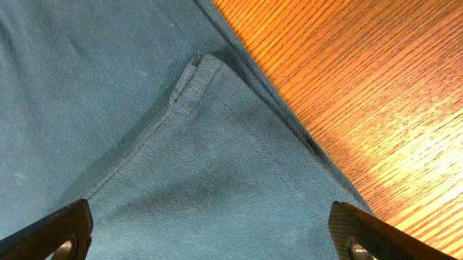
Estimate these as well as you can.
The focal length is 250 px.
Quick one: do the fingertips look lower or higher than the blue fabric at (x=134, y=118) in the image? lower
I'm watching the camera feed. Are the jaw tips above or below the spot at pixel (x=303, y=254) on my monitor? above
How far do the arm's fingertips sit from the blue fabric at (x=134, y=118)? 101 millimeters
